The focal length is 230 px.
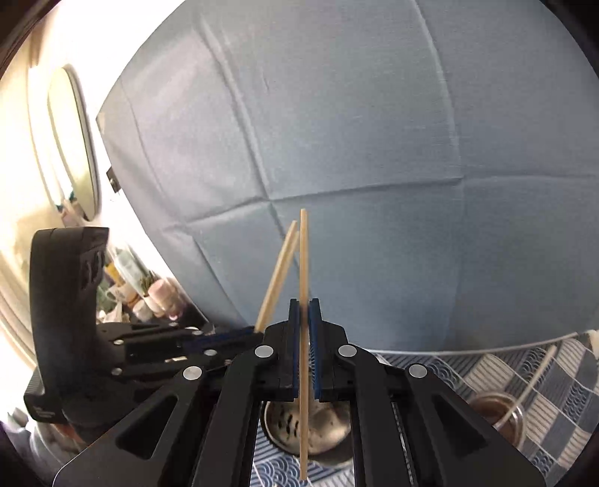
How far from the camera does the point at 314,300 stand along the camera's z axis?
12.1cm

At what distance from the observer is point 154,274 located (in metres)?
0.578

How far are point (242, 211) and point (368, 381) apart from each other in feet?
0.866

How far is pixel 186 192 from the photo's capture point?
0.314 m

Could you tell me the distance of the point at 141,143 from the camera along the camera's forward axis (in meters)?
0.289

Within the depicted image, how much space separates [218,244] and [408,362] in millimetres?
387

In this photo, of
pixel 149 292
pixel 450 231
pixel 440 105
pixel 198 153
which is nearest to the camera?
pixel 440 105

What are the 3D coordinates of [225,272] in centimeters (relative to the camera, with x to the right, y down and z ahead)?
(-13.1, 4.0, 39.7)

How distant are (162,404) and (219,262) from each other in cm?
35.2

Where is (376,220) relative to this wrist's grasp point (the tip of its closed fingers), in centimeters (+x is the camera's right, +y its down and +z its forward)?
(7.9, -6.6, 9.8)

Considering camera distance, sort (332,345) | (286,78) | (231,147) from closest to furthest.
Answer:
1. (332,345)
2. (286,78)
3. (231,147)

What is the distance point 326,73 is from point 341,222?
0.505 ft

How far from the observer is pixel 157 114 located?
0.245m

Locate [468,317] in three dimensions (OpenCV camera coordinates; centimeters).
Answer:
(24.1, 9.6, 25.2)

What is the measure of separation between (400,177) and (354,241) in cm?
9.0

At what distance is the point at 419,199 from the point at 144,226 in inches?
20.72

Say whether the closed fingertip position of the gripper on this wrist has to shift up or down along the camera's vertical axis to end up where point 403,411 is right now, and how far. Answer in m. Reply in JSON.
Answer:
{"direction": "down", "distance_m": 0.016}

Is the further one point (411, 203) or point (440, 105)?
point (411, 203)

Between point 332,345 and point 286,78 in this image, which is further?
point 286,78

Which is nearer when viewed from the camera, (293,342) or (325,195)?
(293,342)

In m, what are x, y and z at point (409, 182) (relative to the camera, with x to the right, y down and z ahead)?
(0.102, -0.062, 0.190)

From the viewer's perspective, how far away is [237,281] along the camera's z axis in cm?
40.0

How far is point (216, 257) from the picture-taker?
381 mm

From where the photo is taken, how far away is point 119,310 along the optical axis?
55.7 cm

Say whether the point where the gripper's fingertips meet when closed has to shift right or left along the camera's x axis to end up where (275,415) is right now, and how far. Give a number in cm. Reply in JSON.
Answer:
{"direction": "left", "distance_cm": 2.8}

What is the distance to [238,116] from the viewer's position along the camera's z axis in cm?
21.5

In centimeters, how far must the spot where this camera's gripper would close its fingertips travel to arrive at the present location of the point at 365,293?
19.0
